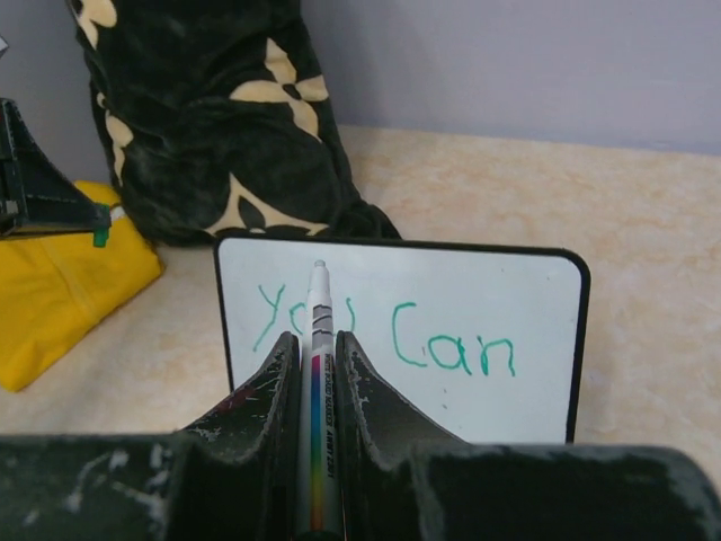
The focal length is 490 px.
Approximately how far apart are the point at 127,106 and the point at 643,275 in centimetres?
60.2

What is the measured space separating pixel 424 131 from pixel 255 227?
1.082 ft

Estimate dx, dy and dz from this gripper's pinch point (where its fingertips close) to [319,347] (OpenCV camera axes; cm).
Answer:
(0.1, -0.2, -2.4)

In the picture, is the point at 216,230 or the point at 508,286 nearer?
the point at 508,286

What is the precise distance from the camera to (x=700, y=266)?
0.525 m

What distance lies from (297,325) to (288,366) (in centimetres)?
31.0

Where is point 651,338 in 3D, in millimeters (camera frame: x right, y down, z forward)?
(282, 66, 484)

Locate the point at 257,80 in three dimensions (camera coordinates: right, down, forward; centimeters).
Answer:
(-12.3, -22.6, 57.4)

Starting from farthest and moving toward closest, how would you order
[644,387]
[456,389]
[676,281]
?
[676,281] > [644,387] > [456,389]

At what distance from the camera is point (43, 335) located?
0.607m

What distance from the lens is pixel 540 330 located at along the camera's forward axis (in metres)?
0.337

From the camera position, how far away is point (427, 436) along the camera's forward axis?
0.073 metres

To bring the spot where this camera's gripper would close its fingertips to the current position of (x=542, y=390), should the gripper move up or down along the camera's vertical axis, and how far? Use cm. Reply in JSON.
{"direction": "down", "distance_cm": 6.3}

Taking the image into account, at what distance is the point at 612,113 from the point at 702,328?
305 mm

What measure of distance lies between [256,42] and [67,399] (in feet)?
1.604

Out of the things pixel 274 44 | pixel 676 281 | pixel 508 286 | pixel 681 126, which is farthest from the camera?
pixel 681 126

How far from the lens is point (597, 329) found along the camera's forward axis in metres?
0.501

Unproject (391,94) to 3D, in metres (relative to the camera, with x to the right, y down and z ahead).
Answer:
(0.047, -0.274, 0.763)

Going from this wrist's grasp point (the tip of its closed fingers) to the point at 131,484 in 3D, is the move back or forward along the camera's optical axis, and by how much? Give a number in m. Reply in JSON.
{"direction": "back", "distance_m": 0.117}

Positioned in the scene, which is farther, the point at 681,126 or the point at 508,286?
the point at 681,126

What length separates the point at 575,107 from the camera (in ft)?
2.152

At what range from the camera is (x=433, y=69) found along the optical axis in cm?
70.1

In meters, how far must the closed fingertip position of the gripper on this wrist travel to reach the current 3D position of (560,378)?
0.248

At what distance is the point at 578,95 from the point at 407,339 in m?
0.457

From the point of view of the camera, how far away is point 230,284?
0.429 m

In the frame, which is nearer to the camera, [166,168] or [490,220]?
[166,168]

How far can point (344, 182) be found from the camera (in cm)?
65.3
